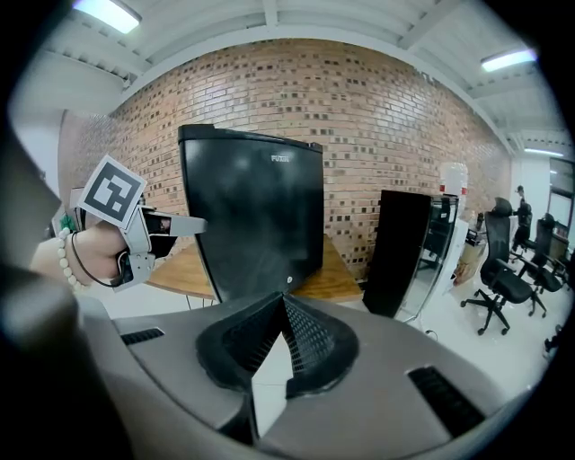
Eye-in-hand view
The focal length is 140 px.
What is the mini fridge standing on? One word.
Table

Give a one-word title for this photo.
Workshop

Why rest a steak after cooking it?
To keep it juicy.

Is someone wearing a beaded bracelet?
Yes, on the wrist at left.

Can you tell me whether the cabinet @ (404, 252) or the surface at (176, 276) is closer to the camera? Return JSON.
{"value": "surface at (176, 276)"}

